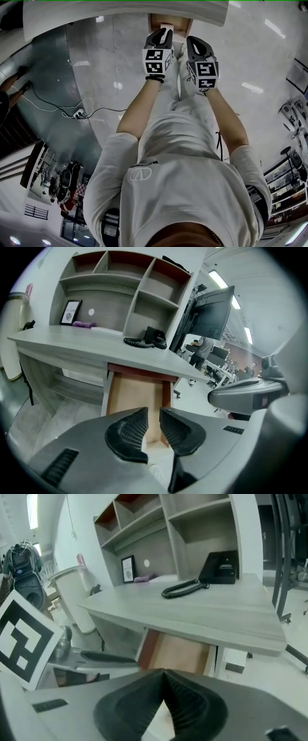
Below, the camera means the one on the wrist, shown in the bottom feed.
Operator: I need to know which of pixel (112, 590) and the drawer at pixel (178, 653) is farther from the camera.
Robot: pixel (112, 590)
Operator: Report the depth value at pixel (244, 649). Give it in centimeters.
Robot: 10.6 centimeters
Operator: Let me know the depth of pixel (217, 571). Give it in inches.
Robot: 12.5 inches
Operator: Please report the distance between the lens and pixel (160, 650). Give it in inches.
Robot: 13.4 inches
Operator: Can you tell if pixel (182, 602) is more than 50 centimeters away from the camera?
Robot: no
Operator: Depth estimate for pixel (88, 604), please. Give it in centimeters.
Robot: 55.1 centimeters
